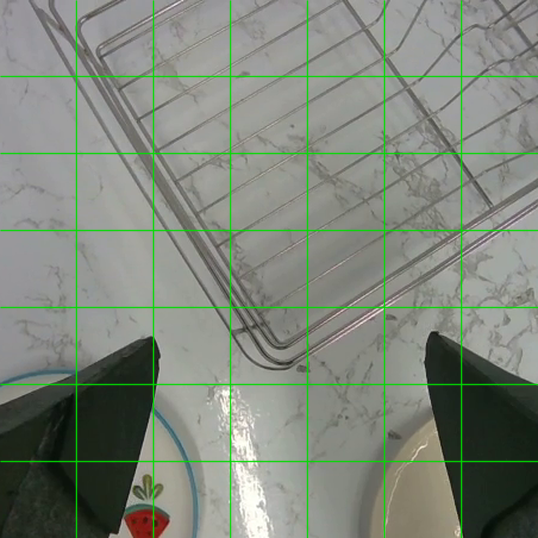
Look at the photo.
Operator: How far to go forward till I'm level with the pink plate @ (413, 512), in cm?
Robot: 1 cm
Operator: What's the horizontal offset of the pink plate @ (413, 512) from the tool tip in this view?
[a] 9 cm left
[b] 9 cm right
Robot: b
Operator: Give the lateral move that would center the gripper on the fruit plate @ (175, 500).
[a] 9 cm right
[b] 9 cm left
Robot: b
